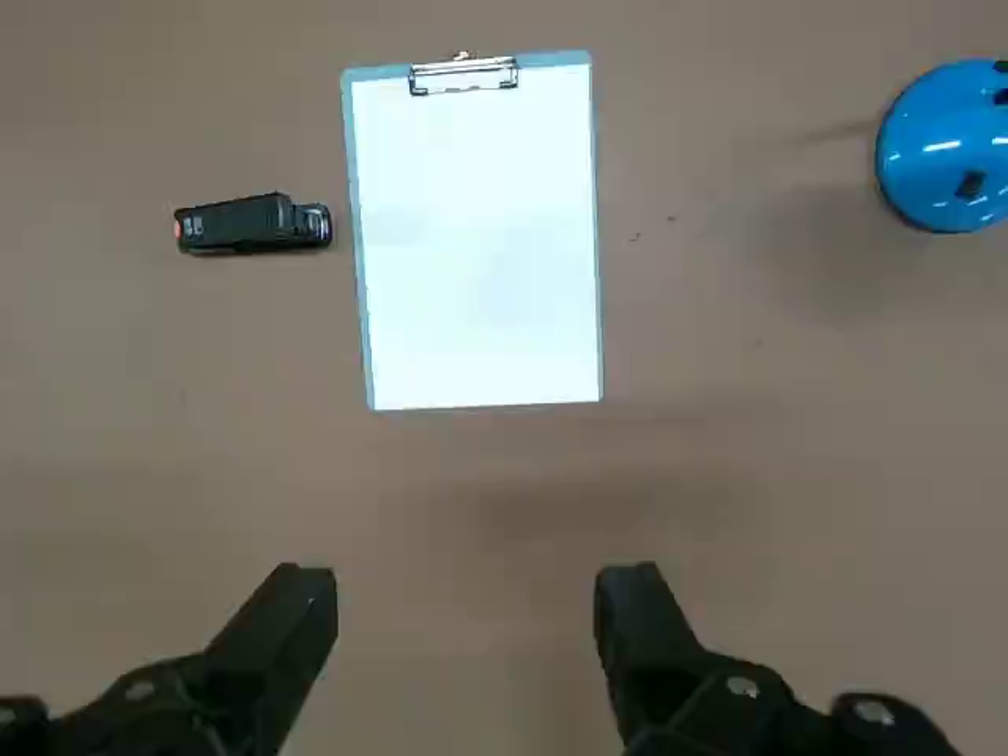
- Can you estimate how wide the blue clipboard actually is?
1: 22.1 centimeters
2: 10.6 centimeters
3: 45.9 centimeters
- 1
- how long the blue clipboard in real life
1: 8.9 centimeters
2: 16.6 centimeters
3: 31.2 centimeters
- 3
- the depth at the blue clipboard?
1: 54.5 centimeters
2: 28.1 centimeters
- 1
